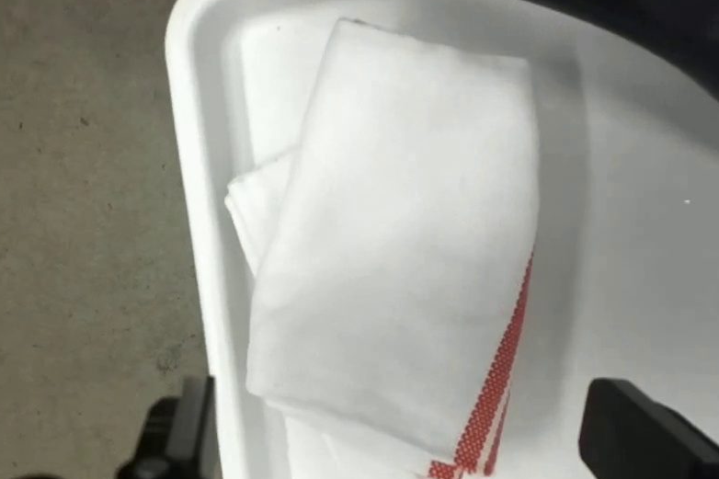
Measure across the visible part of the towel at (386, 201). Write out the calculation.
Real span: about 14.1 cm
Endpoints: (339, 441), (418, 40)
Span in pixels = sqrt((418 - 339)^2 + (441 - 40)^2) = 409 px
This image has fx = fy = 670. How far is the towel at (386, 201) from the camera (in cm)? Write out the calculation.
Depth = focal length * real span / span in pixels = 670 * 14.1 / 409 = 23.1 cm
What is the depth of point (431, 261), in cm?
23.1
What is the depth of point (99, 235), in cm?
118.3
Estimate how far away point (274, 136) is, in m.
0.295
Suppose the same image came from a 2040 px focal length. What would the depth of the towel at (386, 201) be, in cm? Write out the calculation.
Depth = focal length * real span / span in pixels = 2040 * 14.1 / 409 = 70.3 cm
